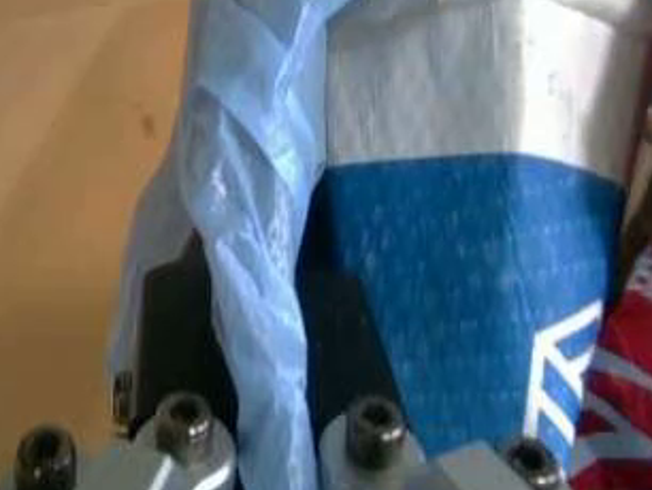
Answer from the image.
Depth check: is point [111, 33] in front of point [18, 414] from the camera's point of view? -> no
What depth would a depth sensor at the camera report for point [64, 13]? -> approximately 651 mm
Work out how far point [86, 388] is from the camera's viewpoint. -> approximately 493 mm
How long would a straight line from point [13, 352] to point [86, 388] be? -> approximately 59 mm
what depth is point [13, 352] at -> approximately 484 mm
